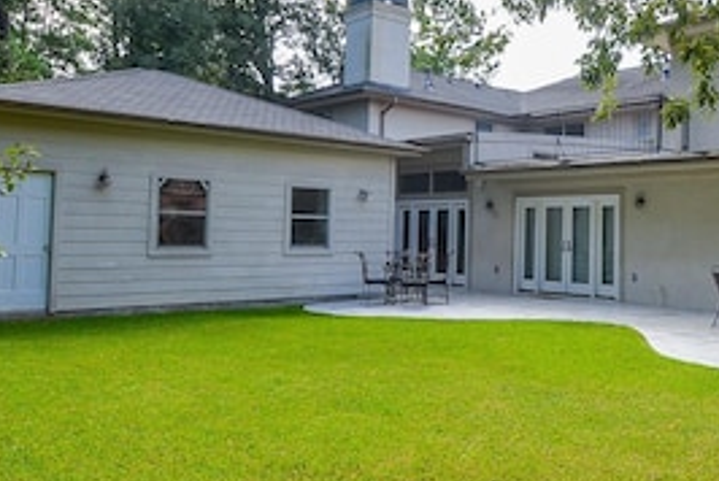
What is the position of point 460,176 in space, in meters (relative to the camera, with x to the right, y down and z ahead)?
(2.50, -1.53, 18.44)

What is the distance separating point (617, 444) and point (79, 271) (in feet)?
31.9

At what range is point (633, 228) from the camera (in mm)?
14774

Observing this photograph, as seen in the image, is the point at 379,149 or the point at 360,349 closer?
the point at 360,349

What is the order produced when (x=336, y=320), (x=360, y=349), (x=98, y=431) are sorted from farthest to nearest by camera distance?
(x=336, y=320) → (x=360, y=349) → (x=98, y=431)

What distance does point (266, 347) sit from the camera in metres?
9.84

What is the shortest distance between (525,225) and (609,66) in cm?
1252

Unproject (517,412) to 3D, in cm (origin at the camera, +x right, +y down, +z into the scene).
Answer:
(130, 137, 629)

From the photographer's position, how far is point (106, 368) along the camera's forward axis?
8.57m

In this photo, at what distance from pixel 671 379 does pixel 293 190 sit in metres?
9.14

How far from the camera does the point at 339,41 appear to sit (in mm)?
29568

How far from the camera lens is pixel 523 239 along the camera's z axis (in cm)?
1714

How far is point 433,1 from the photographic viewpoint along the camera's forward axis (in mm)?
24534

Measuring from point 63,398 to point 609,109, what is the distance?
5074 millimetres

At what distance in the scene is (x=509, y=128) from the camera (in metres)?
22.7

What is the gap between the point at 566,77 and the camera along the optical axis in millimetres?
23902

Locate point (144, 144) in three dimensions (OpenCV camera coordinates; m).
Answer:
(-3.31, -1.60, 13.42)

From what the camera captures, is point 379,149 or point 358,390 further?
point 379,149

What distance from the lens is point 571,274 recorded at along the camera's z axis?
16151 millimetres

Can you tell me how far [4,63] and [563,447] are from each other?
2161 cm

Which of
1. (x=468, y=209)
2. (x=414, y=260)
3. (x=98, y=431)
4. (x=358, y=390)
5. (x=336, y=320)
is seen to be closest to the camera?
(x=98, y=431)

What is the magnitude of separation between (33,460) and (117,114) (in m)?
8.10

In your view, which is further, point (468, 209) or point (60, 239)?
point (468, 209)
